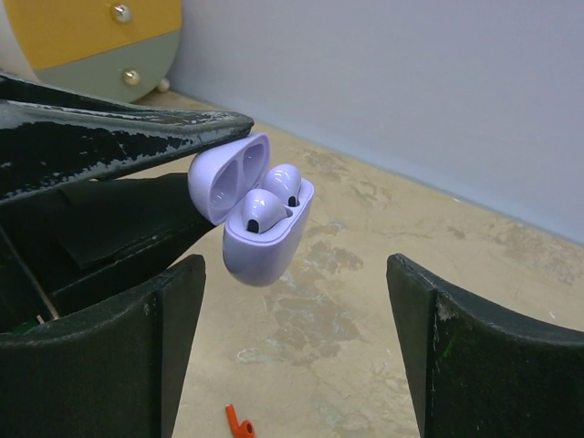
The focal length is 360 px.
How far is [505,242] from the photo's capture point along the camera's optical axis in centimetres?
46.4

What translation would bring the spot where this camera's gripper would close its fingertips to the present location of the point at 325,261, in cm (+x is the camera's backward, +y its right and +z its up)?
(-24.3, 3.1, -2.5)

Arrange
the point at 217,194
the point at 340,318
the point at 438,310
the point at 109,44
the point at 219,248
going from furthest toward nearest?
1. the point at 109,44
2. the point at 219,248
3. the point at 340,318
4. the point at 217,194
5. the point at 438,310

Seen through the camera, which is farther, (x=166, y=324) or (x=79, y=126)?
(x=166, y=324)

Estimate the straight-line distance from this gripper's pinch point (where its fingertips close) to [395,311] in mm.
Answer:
44

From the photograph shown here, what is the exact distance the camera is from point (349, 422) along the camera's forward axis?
285 mm

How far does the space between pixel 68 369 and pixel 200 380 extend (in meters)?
0.251

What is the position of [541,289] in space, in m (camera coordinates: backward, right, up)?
(-0.418, 0.287, -0.078)

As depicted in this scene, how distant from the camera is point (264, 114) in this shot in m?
0.575

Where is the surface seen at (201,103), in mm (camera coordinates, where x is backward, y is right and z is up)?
(-572, -155, 193)

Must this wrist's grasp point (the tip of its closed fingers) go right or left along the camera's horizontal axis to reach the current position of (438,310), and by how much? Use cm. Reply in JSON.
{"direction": "right", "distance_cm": 3.9}

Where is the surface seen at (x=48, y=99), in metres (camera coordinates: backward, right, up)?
(-0.116, -0.082, 0.041)

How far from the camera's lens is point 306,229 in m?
0.420

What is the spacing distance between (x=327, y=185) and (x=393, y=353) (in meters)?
0.233

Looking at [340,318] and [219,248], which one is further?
[219,248]

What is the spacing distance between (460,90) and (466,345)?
44.4cm

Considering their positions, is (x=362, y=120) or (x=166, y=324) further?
(x=362, y=120)

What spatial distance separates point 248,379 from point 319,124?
15.23 inches

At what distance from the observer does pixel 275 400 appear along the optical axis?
0.287 m

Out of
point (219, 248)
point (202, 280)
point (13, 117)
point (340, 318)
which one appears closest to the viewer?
point (13, 117)

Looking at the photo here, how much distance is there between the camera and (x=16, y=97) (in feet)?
0.373

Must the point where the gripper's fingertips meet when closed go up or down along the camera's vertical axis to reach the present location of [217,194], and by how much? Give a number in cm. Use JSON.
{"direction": "up", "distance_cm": 2.5}

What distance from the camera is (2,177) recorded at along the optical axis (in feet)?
0.256

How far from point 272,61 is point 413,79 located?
0.201 m

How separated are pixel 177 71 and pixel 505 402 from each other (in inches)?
25.15

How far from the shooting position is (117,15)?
1.365 ft

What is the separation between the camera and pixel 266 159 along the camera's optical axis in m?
0.141
